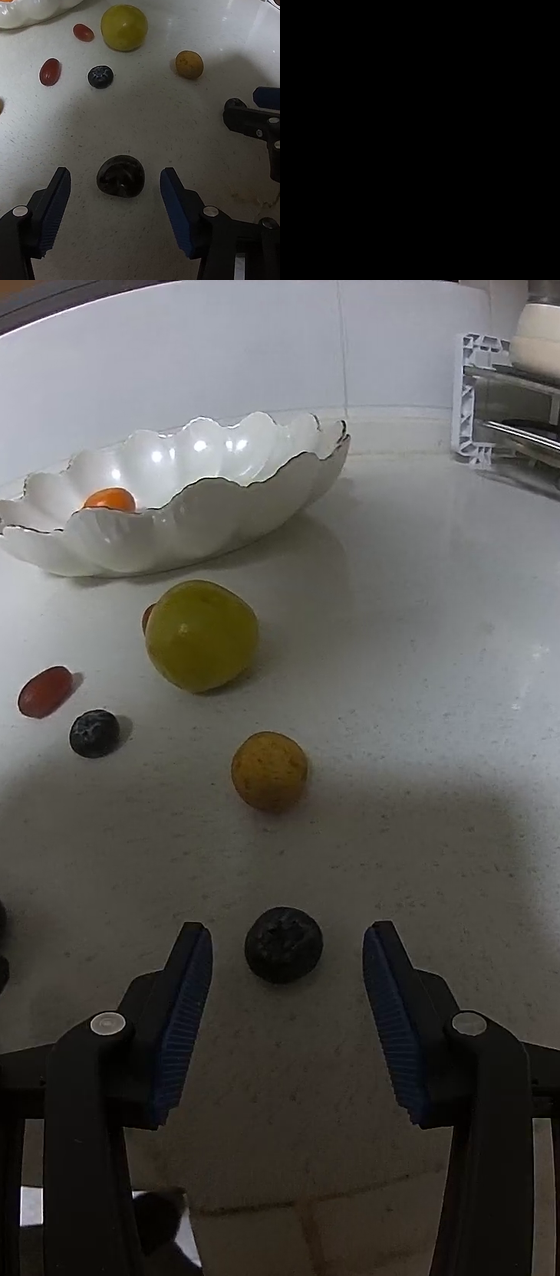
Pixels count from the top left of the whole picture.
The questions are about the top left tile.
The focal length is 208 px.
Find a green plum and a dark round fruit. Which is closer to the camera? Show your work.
Green plum: pixel (124, 27), depth ≈ 18.1 cm
Dark round fruit: pixel (121, 180), depth ≈ 11.8 cm
Compare the depths: 11.8 < 18.1
Closer: dark round fruit
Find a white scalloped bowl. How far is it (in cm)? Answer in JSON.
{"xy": [57, 0], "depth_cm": 21.7}
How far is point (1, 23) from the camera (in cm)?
21.6
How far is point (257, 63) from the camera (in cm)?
19.9
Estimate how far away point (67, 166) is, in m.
0.146
